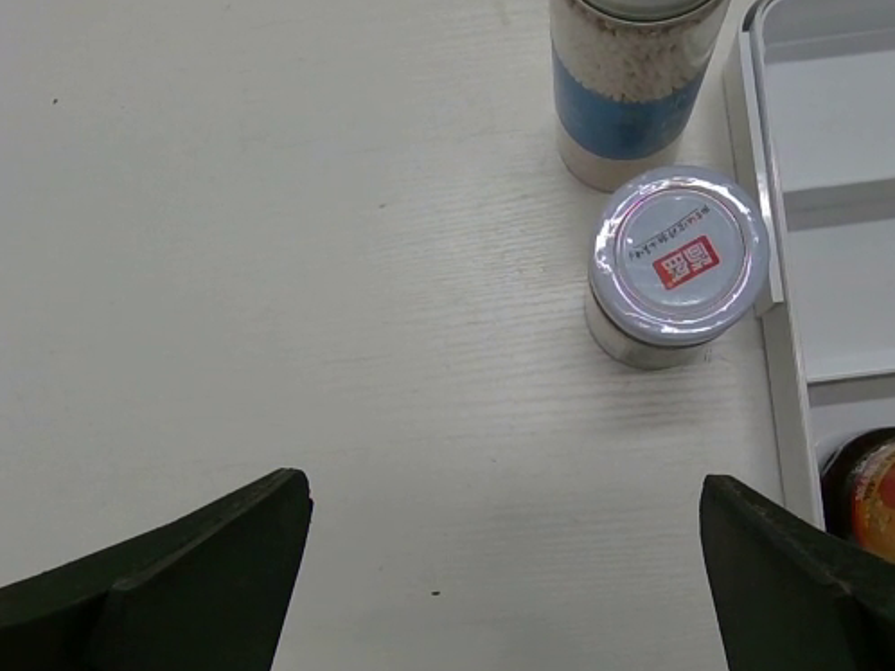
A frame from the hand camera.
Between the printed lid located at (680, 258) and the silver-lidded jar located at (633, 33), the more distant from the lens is the printed lid.
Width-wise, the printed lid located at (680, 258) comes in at 5.9 cm.
